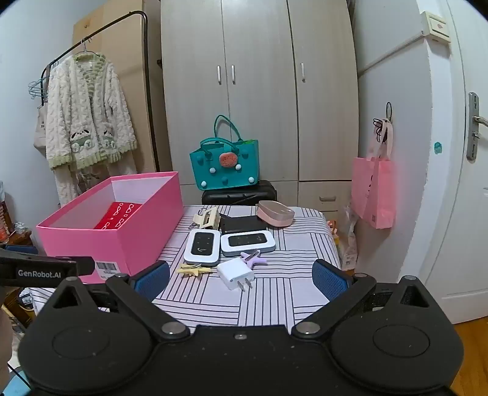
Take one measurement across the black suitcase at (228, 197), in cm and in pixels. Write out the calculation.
Actual span: about 36.2 cm
Edges: (202, 203), (275, 189)
Span in pixels = sqrt((275 - 202)^2 + (203 - 189)^2) = 74 px
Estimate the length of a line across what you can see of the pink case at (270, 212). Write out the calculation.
Actual span: about 8.5 cm
Edges: (256, 206), (292, 221)
Span in pixels = sqrt((292 - 256)^2 + (221 - 206)^2) = 39 px
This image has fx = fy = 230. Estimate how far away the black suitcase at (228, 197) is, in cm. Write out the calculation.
Distance = focal length * actual span / span in pixels = 230 * 36.2 / 74 = 112.5 cm
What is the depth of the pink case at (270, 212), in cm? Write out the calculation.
Distance = focal length * actual span / span in pixels = 230 * 8.5 / 39 = 50.1 cm
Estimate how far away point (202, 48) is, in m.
0.982
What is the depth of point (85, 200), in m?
0.438
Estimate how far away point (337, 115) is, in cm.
106.6
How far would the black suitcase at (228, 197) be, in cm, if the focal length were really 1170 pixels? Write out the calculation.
Distance = focal length * actual span / span in pixels = 1170 * 36.2 / 74 = 572.4 cm
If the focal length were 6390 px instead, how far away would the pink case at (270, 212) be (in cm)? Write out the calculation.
Distance = focal length * actual span / span in pixels = 6390 * 8.5 / 39 = 1392.7 cm
